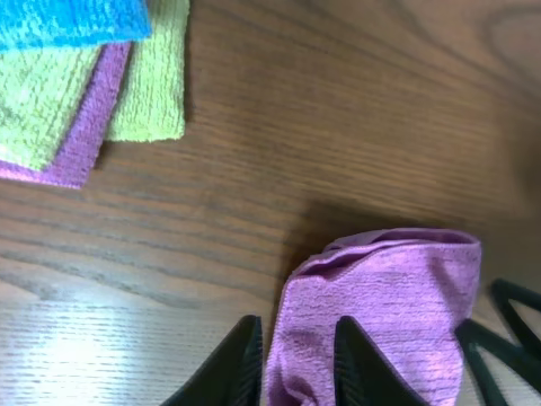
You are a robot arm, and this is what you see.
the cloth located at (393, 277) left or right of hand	right
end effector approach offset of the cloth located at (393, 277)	14.2cm
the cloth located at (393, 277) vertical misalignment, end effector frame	down 9.2cm
